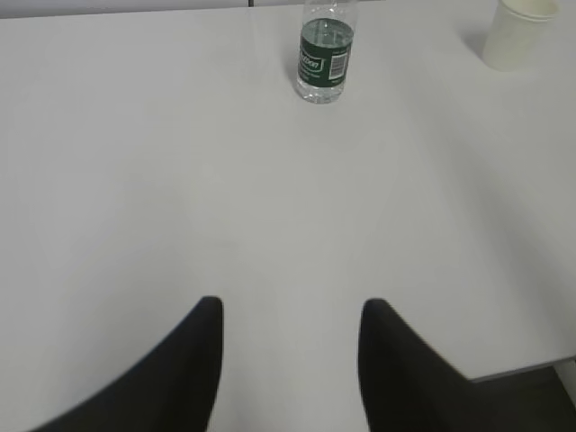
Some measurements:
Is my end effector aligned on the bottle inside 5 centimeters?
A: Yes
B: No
B: No
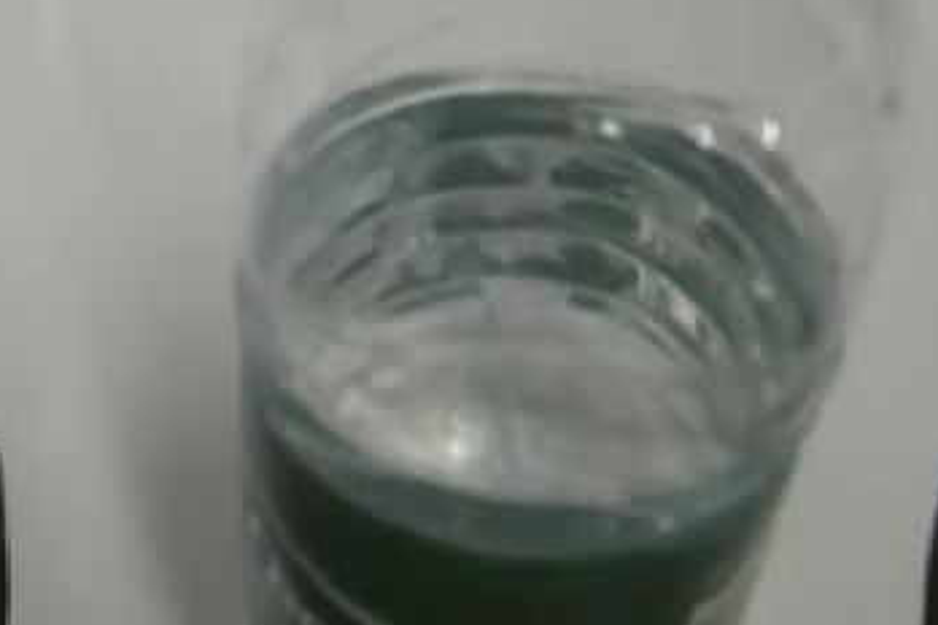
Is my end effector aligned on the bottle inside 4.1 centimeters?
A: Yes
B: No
A: Yes
